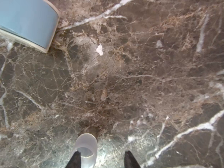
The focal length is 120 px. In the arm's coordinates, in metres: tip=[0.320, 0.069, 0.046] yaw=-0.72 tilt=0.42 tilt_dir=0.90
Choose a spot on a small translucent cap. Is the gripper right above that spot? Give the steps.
Small translucent cap: pixel (86, 150)
Where the gripper would land: (101, 128)
Error right in the picture ≈ -0.013 m
Error up in the picture ≈ -0.010 m
Picture right, in the arm's axes = (cos(yaw), sin(yaw)) = (cos(-0.72), sin(-0.72)) = (0.752, -0.659)
Picture up, in the arm's axes = (-sin(yaw), cos(yaw)) = (0.659, 0.752)
Move = error right * picture right + error up * picture up = -0.013 * (0.752, -0.659) + (-0.010) * (0.659, 0.752) = (-0.016, 0.001) m
Goal = tip + move = (0.320, 0.069) + (-0.016, 0.001) = (0.304, 0.070) m
Distance to move = sqrt((-0.016)^2 + 0.001^2) = 0.016 m
Lined up (within 0.02 m)? 0.016 < 0.02, so yes
